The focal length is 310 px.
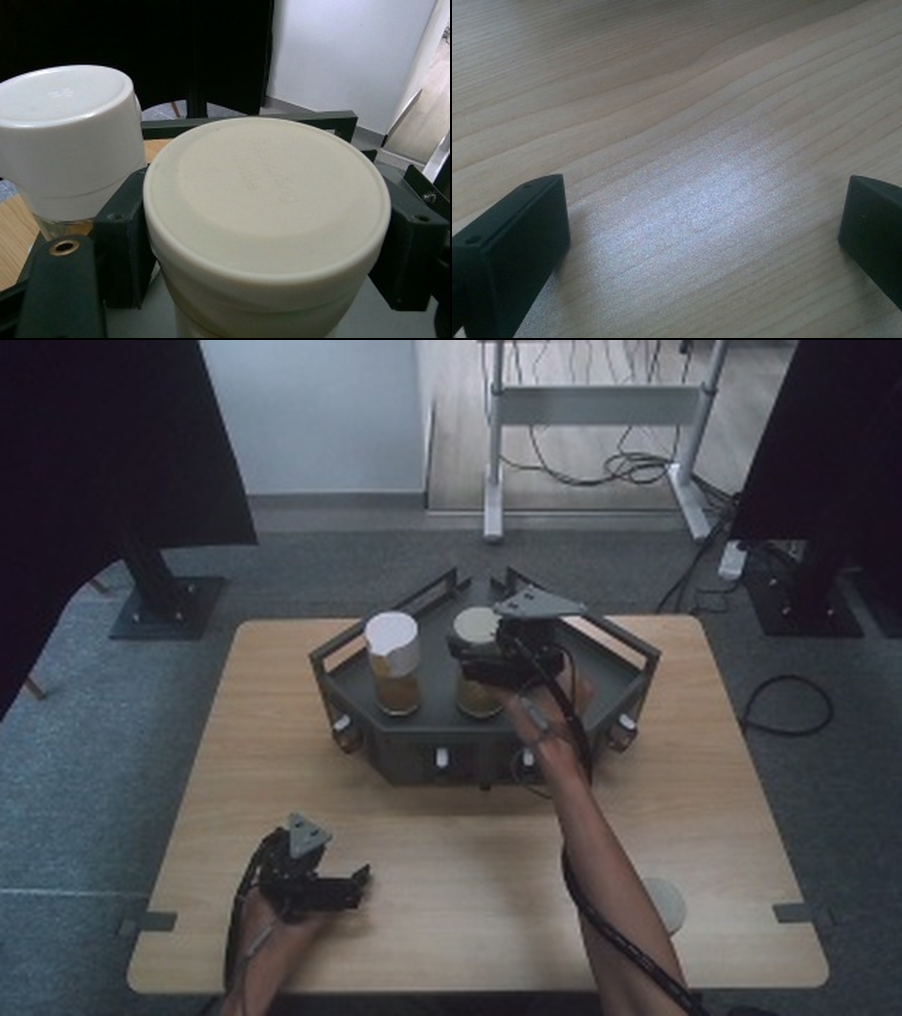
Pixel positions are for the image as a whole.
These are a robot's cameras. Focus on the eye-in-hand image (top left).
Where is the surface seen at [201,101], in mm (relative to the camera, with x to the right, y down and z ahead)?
(-102, -294, 1351)

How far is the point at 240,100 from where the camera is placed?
54.32 inches

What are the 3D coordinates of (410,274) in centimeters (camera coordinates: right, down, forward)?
(4.3, 2.5, 7.1)

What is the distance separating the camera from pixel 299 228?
6.3 centimetres

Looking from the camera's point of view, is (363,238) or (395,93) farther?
(395,93)

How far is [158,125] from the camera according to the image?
0.774 feet

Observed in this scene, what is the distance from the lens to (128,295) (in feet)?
0.239

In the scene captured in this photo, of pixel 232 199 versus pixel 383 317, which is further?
pixel 383 317

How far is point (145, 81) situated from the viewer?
123.1cm

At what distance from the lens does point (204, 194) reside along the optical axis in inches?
2.77

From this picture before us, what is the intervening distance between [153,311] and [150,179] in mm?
118

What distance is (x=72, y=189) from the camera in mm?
116

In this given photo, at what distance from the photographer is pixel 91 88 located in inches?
4.77

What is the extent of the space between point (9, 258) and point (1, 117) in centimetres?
30.0

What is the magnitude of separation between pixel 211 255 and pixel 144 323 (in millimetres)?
127

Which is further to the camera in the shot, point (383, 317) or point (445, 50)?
point (445, 50)

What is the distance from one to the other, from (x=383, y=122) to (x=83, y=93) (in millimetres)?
1853

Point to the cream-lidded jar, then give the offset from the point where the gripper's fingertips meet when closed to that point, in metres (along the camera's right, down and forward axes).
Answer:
[266, 205], offset (0.000, 0.001, -0.044)
